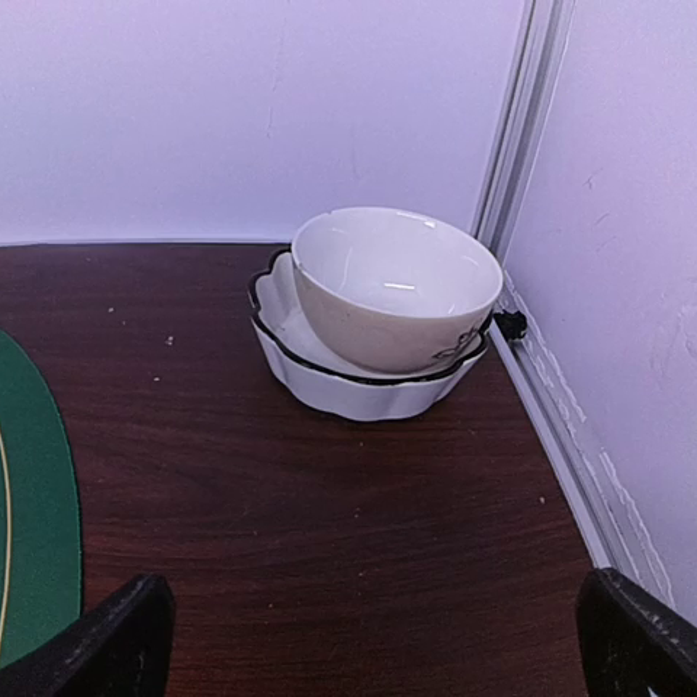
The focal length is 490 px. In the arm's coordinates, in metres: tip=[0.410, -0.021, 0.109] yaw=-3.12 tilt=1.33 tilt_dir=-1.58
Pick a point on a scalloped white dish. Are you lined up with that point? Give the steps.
Scalloped white dish: pixel (362, 385)
Going straight down, the gripper lands: below the image
Error right in the image ≈ 0.002 m
Error up in the image ≈ 0.133 m
Image right, in the arm's axes = (cos(yaw), sin(yaw)) = (cos(-3.12), sin(-3.12)) = (-1.000, -0.022)
Image up, in the arm's axes = (-sin(yaw), cos(yaw)) = (0.022, -1.000)
Move = error right * image right + error up * image up = 0.002 * (-1.000, -0.022) + 0.133 * (0.022, -1.000) = (0.001, -0.133) m
New position = tip + move = (0.410, -0.021) + (0.001, -0.133) = (0.411, -0.154) m
Distance to move = sqrt(0.001^2 + (-0.133)^2) = 0.133 m
Lined up (within 0.02 m)? 0.133 >= 0.02, so no
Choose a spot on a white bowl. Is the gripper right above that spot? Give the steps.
White bowl: pixel (394, 288)
Going straight down, the gripper lands: below the image
Error right in the image ≈ 0.022 m
Error up in the image ≈ 0.230 m
Image right, in the arm's axes = (cos(yaw), sin(yaw)) = (cos(-3.12), sin(-3.12)) = (-1.000, -0.022)
Image up, in the arm's axes = (-sin(yaw), cos(yaw)) = (0.022, -1.000)
Move = error right * image right + error up * image up = 0.022 * (-1.000, -0.022) + 0.230 * (0.022, -1.000) = (-0.017, -0.230) m
New position = tip + move = (0.410, -0.021) + (-0.017, -0.230) = (0.393, -0.251) m
Distance to move = sqrt((-0.017)^2 + (-0.230)^2) = 0.231 m
Lined up (within 0.02 m)? 0.231 >= 0.02, so no
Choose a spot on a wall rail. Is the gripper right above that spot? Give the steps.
Wall rail: pixel (559, 421)
Going straight down, the gripper lands: below the image
Error right in the image ≈ 0.138 m
Error up in the image ≈ 0.171 m
Image right, in the arm's axes = (cos(yaw), sin(yaw)) = (cos(-3.12), sin(-3.12)) = (-1.000, -0.022)
Image up, in the arm's axes = (-sin(yaw), cos(yaw)) = (0.022, -1.000)
Move = error right * image right + error up * image up = 0.138 * (-1.000, -0.022) + 0.171 * (0.022, -1.000) = (-0.134, -0.174) m
New position = tip + move = (0.410, -0.021) + (-0.134, -0.174) = (0.276, -0.195) m
Distance to move = sqrt((-0.134)^2 + (-0.174)^2) = 0.220 m
Lined up (within 0.02 m)? 0.220 >= 0.02, so no
